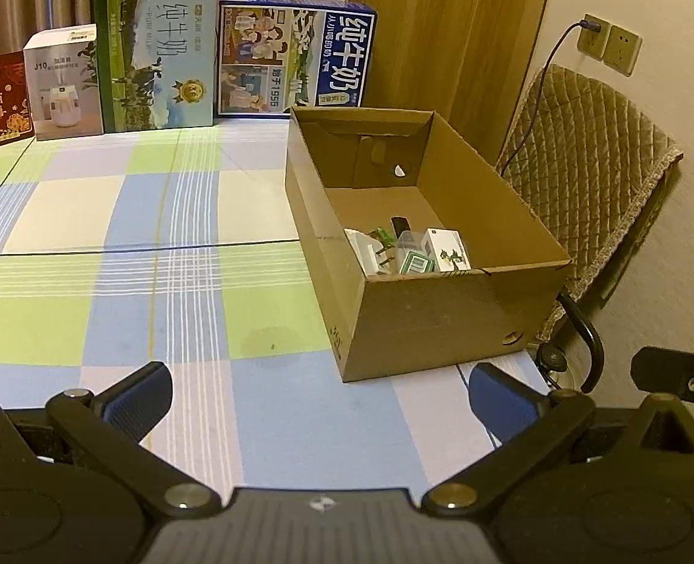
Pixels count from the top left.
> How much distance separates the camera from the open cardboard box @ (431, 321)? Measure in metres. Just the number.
0.383
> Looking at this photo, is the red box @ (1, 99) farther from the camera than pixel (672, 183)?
No
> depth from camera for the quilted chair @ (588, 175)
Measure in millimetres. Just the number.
811
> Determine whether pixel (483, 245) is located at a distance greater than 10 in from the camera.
Yes
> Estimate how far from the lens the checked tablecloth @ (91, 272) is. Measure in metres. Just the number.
0.465
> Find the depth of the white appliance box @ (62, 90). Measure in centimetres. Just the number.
60.7
